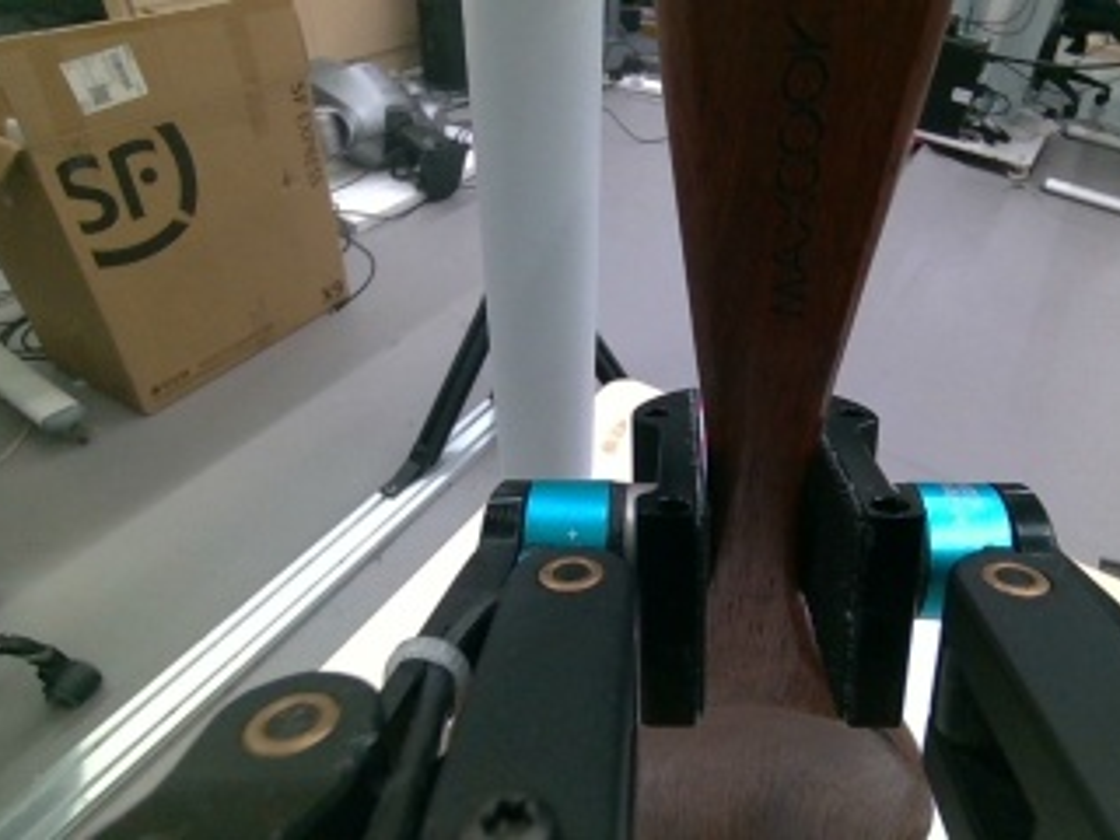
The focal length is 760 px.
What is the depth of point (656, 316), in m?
1.810
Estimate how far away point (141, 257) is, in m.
1.290
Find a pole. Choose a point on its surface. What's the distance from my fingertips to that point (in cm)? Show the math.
Where the fingertips would meet: pixel (740, 470), depth: about 11.4 cm
Pole: pixel (537, 225), depth: about 12.2 cm
Ahead = object depth - fingertip depth = 12.2 - 11.4 = 0.8 cm
Right of the fingertips: about -3.2 cm
Down from the fingertips: about -3.9 cm
Total distance = sqrt(ahead^2 + right^2 + down^2) = sqrt(0.8^2 + (-3.2)^2 + (-3.9)^2) = 5.1 cm
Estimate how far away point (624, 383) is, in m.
0.677
